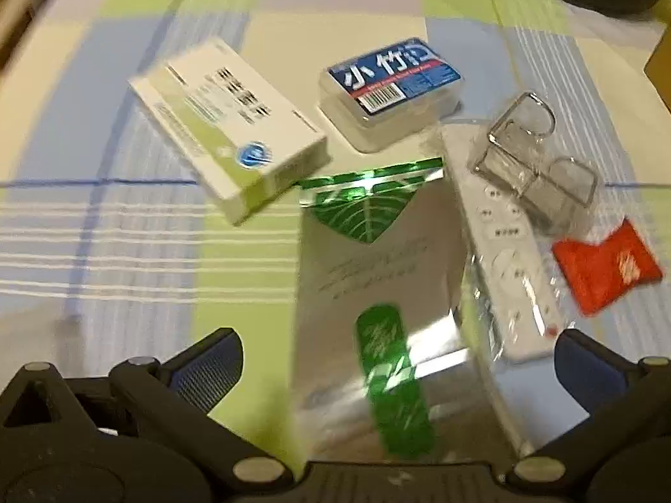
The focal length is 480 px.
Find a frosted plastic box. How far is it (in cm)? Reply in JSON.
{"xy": [378, 97], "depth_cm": 28.1}
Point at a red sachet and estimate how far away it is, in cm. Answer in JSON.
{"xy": [603, 271], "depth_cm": 25.9}
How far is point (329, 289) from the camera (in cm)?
20.1
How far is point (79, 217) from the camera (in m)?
0.236
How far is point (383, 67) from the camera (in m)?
0.294
